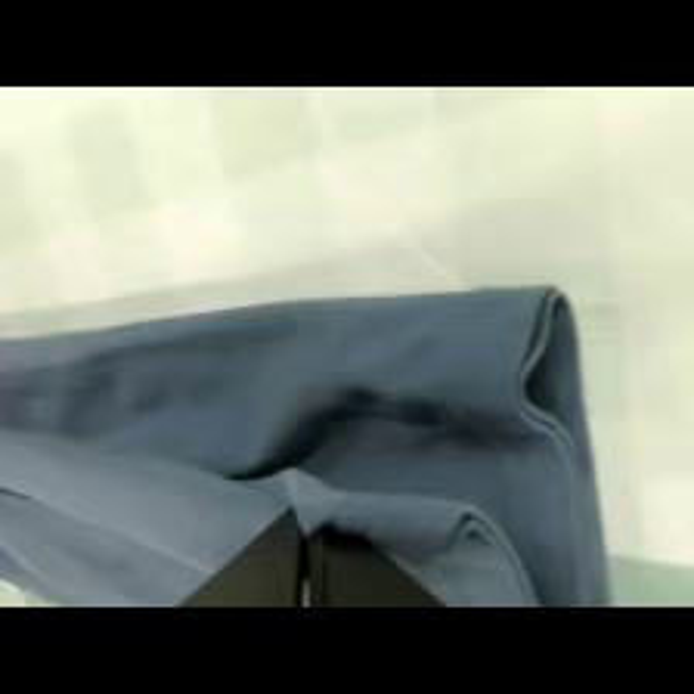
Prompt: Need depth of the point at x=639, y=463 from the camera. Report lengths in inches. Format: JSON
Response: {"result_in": 7.3}

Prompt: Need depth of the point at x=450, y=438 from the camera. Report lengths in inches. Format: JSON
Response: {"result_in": 8.6}

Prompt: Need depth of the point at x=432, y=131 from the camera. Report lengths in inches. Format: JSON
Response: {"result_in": 7.4}

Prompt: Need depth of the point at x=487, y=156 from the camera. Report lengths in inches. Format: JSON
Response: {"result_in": 7.1}

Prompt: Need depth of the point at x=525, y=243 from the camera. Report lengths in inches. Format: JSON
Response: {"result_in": 7.2}

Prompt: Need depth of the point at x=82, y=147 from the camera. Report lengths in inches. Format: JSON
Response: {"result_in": 10.9}

